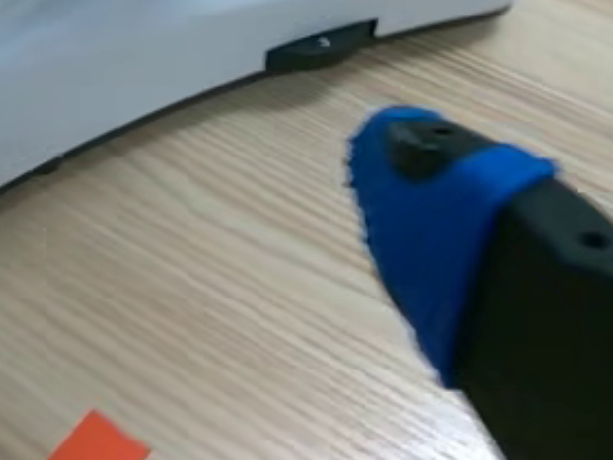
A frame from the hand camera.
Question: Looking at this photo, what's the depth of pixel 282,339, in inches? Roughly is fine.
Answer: 10in

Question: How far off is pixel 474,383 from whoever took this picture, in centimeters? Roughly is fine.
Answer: 12cm

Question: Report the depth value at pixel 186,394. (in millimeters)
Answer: 235mm

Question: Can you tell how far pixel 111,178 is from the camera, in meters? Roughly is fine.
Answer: 0.27m

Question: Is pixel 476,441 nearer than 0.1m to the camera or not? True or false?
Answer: false

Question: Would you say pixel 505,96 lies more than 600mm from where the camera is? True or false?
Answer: false

